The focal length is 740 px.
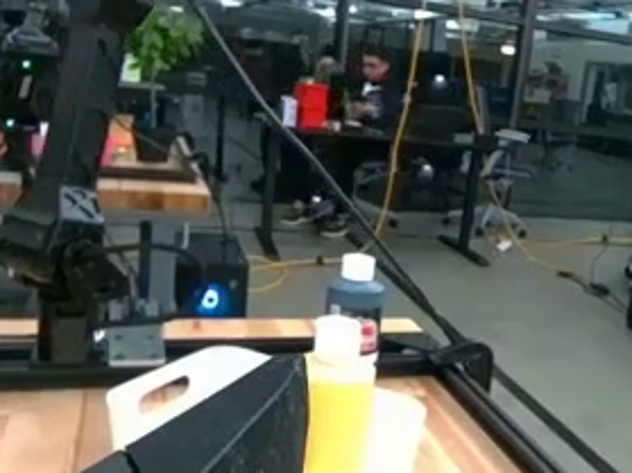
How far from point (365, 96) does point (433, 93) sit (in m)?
0.552

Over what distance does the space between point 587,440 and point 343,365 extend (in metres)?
2.409

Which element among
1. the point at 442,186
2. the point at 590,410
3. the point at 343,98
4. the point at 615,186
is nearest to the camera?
the point at 590,410

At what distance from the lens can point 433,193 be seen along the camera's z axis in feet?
16.773

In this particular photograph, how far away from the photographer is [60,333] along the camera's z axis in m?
0.718

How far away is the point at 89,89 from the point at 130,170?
126.2cm

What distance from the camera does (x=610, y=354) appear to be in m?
3.412

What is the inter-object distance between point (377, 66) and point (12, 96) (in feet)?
10.859

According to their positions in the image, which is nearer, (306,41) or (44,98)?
(44,98)

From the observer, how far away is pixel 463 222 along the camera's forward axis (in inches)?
200.12

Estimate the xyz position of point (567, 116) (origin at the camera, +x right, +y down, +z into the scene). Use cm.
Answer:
(189.6, -91.2, 539.2)

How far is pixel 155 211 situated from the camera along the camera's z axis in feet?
5.700

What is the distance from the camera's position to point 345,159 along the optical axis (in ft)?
16.167

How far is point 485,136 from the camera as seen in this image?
4.810 m

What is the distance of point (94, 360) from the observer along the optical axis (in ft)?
2.405

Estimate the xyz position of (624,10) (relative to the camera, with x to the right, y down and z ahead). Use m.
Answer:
(2.294, -1.700, 5.282)

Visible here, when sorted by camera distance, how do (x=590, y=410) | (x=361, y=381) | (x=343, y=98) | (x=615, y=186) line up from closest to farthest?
(x=361, y=381)
(x=590, y=410)
(x=343, y=98)
(x=615, y=186)

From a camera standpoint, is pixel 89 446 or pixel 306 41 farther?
pixel 306 41

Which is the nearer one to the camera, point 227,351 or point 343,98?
point 227,351

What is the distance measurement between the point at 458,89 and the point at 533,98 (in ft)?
2.247

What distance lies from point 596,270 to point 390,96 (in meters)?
1.814

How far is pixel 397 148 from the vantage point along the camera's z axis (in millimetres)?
4750

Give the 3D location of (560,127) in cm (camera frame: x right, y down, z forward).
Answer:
(185.0, -82.8, 541.0)
